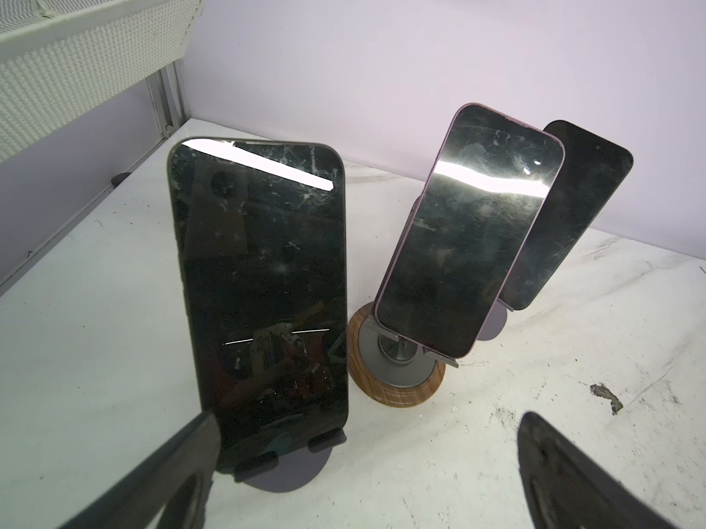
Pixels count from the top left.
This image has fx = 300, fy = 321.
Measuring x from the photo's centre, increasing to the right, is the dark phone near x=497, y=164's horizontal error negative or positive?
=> Positive.
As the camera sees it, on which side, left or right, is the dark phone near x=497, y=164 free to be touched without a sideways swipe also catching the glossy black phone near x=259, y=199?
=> Right.
